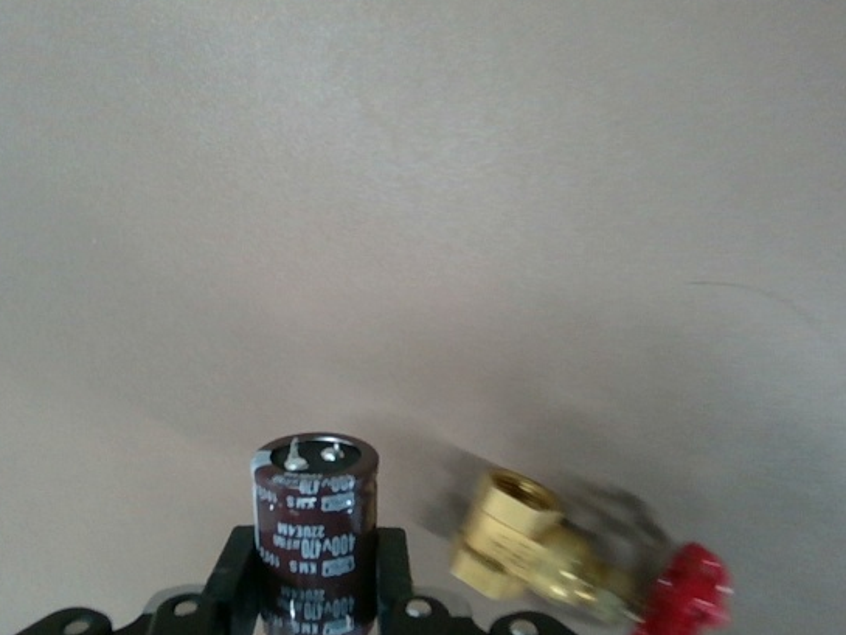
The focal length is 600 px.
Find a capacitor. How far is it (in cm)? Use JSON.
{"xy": [312, 477], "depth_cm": 13.7}
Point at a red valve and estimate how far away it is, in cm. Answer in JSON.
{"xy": [688, 593], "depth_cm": 15.9}
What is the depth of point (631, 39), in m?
0.17
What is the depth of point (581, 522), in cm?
20.1
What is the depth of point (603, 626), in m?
0.21
